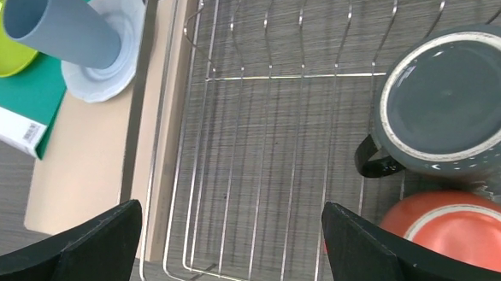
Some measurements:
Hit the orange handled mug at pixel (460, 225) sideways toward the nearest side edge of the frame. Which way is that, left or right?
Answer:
Right.
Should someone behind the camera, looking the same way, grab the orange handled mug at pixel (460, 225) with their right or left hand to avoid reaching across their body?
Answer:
Right.
